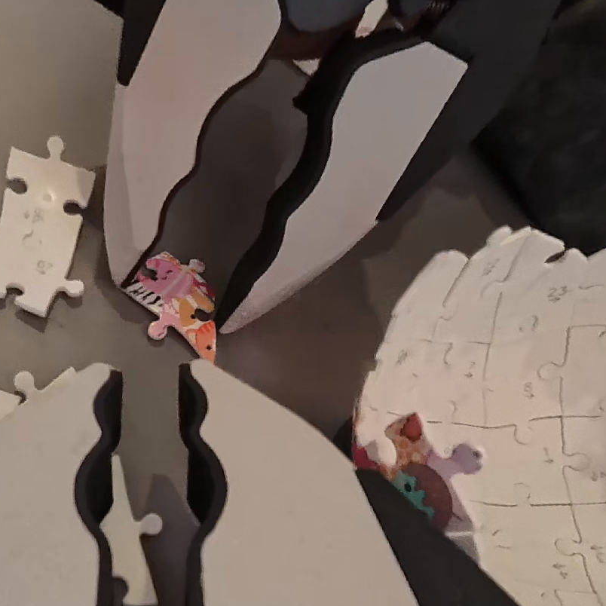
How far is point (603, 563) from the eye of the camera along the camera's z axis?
0.646ft

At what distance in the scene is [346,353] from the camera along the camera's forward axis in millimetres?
220

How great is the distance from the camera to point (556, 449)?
0.214 meters

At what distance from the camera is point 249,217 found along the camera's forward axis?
0.765 ft

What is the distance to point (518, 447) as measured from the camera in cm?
21.3

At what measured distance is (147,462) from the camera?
0.529 ft

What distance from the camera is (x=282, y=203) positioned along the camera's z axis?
18.1cm

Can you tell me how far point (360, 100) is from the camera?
0.556 feet

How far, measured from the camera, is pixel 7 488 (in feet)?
0.259
